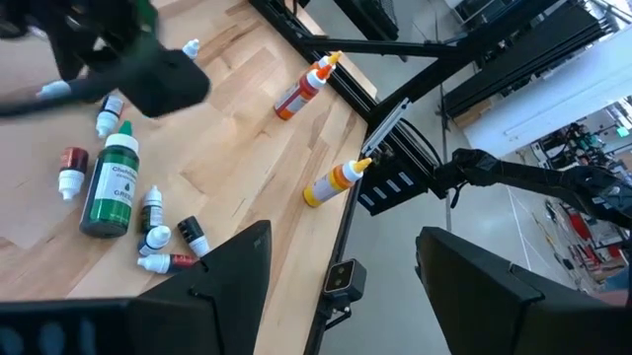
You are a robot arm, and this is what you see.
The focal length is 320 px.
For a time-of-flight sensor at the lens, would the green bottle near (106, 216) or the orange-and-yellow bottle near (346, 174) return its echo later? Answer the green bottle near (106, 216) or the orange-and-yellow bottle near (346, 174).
the orange-and-yellow bottle
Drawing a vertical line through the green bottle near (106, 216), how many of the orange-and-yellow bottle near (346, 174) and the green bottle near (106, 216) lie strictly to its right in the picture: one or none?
one
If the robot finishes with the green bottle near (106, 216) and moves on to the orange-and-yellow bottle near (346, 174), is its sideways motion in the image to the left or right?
right
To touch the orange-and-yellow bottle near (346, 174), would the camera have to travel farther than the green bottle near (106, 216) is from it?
yes
